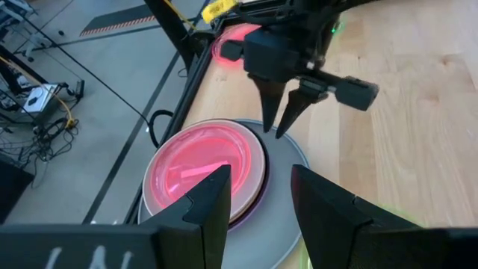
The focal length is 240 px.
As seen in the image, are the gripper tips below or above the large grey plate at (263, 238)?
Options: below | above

above

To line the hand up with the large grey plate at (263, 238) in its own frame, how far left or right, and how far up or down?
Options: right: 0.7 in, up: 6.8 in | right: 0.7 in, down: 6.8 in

right: 0.7 in, down: 6.8 in

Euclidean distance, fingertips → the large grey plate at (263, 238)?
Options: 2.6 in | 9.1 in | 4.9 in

9.1 in

